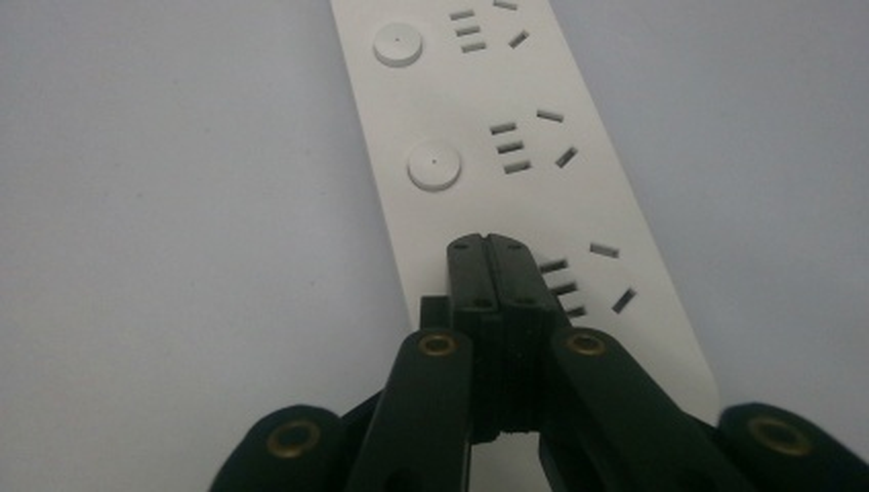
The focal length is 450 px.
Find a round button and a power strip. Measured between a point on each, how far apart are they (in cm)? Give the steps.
Round button: at (396, 39), depth ≈ 13.2 cm
Power strip: at (492, 154), depth ≈ 12.3 cm
Difference in the image plane ≈ 4.5 cm
Depth difference = 13.2 - 12.3 = 0.9 cm
Straight-line distance = √(difference in the image plane² + depth difference²) = √(4.5² + 0.9²) = 4.6 cm
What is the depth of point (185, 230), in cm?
14.9
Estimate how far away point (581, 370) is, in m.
0.06
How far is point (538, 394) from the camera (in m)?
0.07
